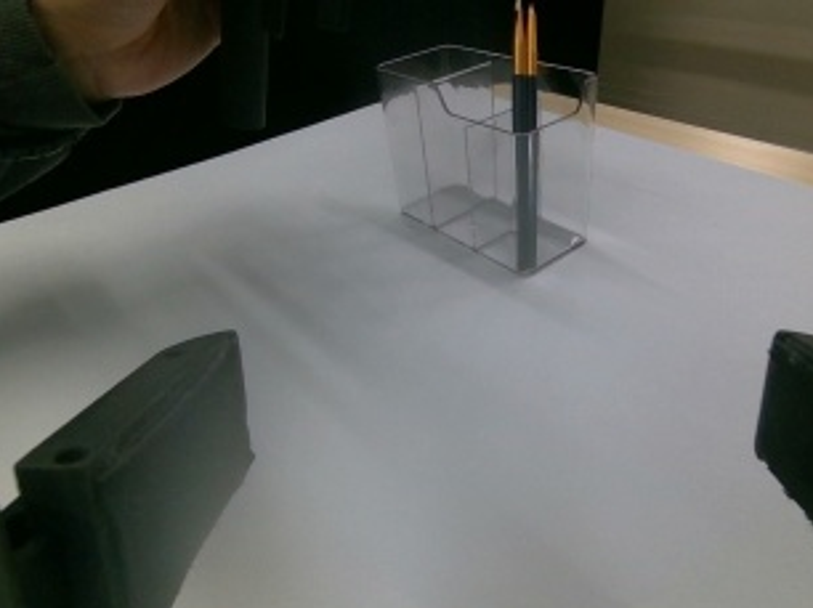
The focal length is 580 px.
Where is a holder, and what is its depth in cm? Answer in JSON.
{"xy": [468, 163], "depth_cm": 32.2}
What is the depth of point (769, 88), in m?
1.351
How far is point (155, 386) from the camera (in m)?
0.072
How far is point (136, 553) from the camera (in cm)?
6.2
